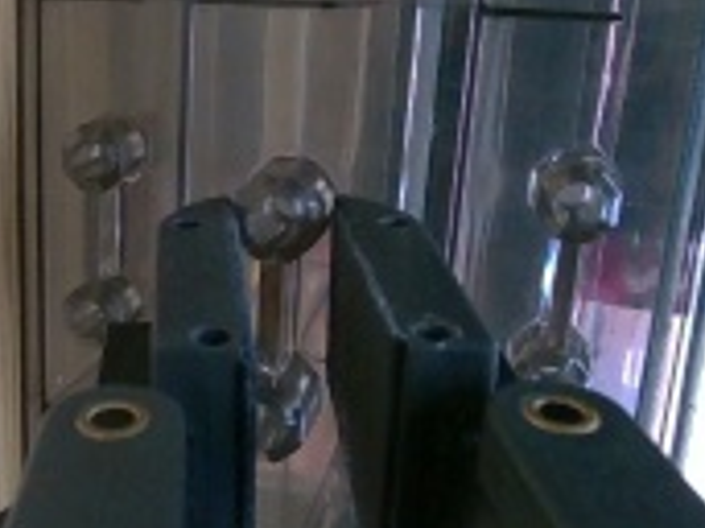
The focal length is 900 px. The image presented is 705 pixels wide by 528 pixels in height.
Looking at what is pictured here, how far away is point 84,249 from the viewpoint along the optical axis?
13.4cm

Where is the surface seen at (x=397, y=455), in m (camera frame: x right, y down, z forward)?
(0.004, 0.017, 0.081)

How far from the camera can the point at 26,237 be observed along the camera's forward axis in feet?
0.473

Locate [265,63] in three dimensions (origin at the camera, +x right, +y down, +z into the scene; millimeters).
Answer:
(-13, -29, 130)

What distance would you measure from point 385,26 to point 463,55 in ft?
0.038

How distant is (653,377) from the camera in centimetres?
12.4

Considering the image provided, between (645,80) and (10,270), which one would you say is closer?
(645,80)

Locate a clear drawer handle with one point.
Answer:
(286, 208)

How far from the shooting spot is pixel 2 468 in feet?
0.498

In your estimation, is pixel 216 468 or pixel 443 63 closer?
pixel 216 468

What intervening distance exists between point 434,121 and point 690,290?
0.042 m

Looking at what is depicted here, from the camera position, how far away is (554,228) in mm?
124

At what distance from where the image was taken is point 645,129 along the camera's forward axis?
0.416 feet

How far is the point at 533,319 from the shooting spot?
0.118 metres

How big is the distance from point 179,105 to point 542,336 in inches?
2.42

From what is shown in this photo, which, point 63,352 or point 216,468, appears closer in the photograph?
point 216,468

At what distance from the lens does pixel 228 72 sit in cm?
13.1

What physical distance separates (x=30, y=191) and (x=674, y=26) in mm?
98
